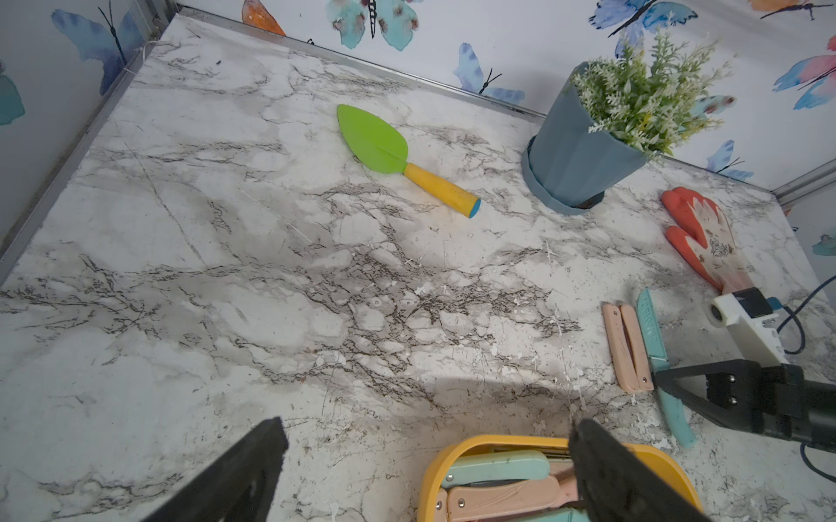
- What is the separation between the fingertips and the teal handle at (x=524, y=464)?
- 0.200 meters
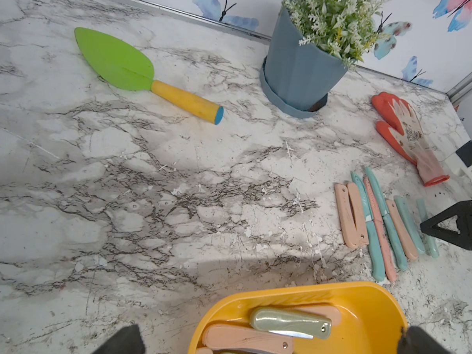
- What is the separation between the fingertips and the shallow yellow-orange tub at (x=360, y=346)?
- 0.302 meters
